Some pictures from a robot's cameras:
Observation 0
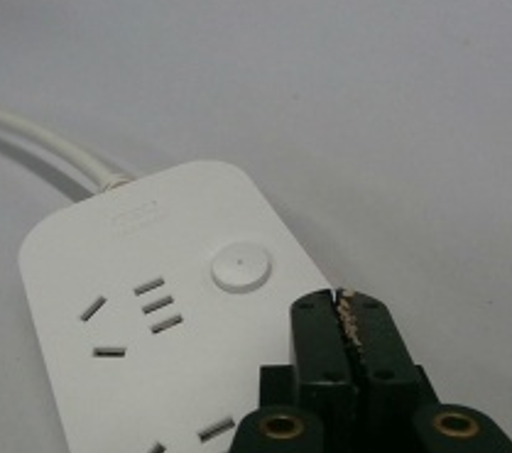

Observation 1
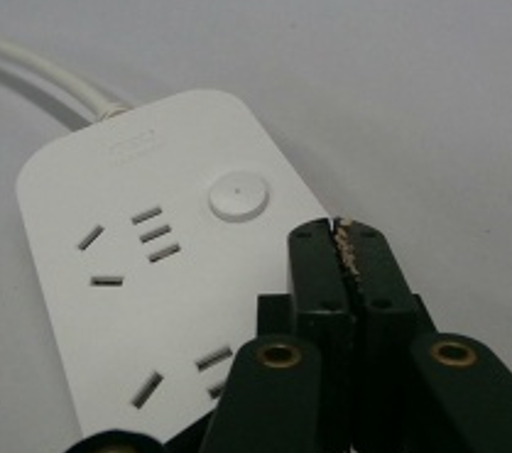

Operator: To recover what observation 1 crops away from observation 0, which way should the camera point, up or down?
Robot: up
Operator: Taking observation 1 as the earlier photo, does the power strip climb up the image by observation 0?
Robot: no
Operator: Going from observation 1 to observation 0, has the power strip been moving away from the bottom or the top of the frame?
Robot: the top
